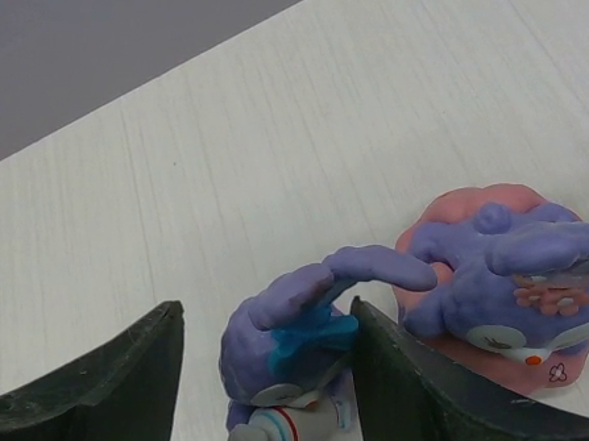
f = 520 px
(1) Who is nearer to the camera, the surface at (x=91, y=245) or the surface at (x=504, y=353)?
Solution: The surface at (x=504, y=353).
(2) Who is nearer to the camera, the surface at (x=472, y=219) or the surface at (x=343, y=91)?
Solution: The surface at (x=472, y=219).
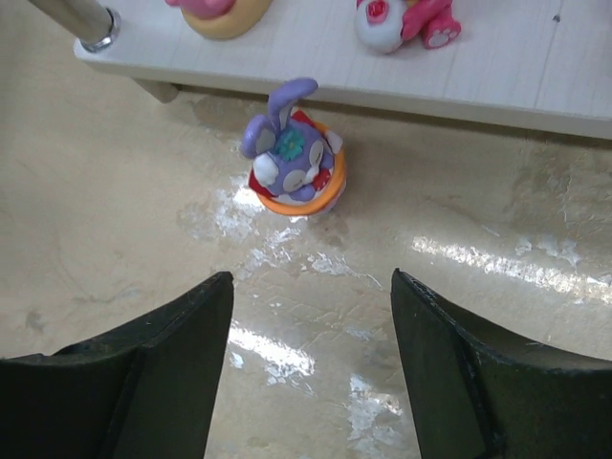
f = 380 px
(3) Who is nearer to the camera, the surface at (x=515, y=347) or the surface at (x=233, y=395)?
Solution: The surface at (x=515, y=347).
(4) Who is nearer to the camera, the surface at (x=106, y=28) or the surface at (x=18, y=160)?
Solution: The surface at (x=106, y=28).
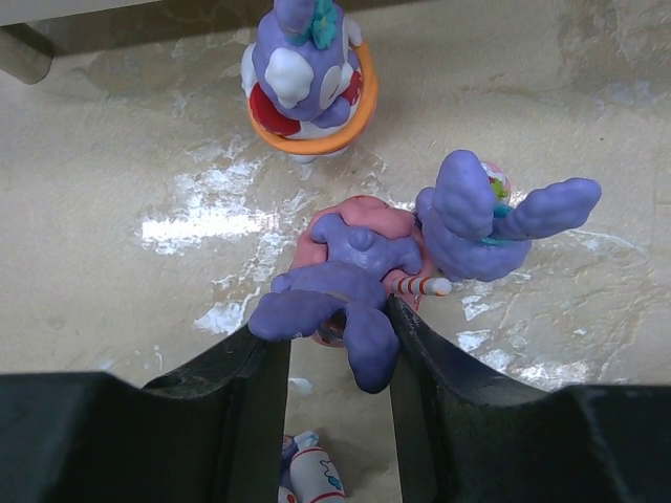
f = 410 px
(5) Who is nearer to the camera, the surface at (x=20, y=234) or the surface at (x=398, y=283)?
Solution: The surface at (x=398, y=283).
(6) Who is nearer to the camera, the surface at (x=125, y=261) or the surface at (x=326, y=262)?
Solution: The surface at (x=326, y=262).
